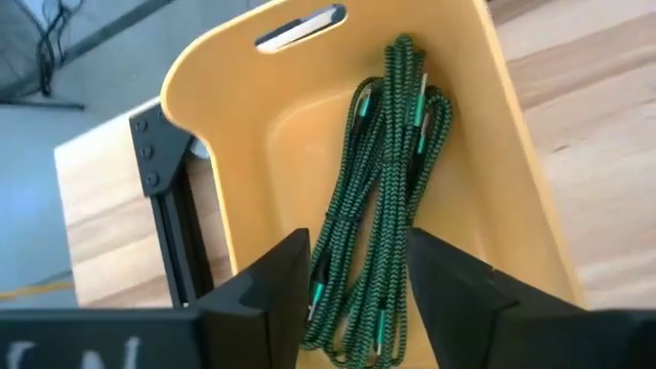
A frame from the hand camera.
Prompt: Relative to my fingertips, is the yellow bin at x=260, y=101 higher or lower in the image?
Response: Higher.

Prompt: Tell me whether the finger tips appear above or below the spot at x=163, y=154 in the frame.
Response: Below.

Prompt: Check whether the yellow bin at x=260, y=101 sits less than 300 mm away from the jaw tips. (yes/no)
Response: Yes.

